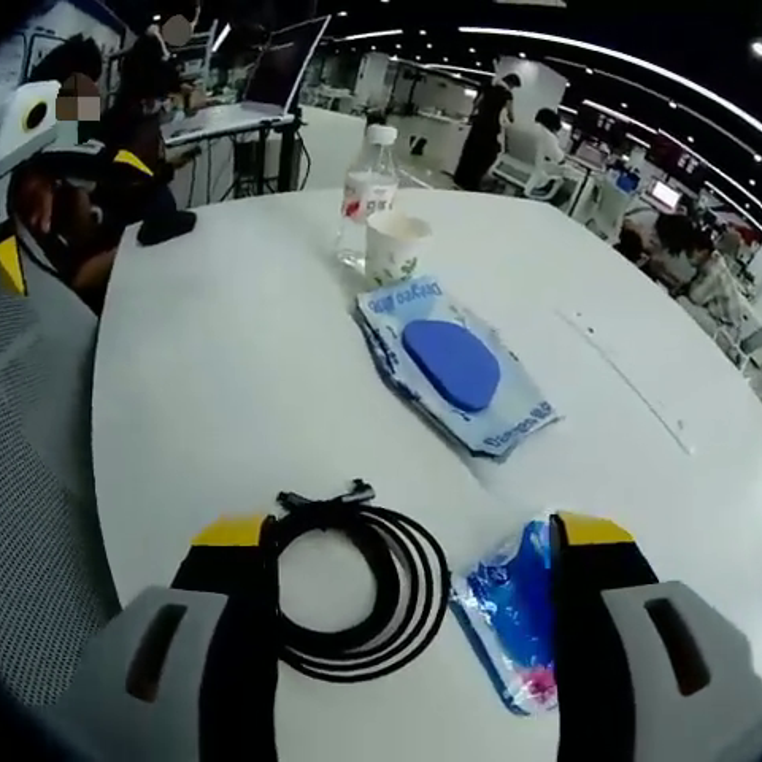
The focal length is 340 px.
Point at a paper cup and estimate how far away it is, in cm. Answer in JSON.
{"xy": [396, 237], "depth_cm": 31.6}
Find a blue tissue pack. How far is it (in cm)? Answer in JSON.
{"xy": [438, 356], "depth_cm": 31.0}
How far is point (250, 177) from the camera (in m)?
1.443
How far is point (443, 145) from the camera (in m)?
3.834
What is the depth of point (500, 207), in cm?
76.5
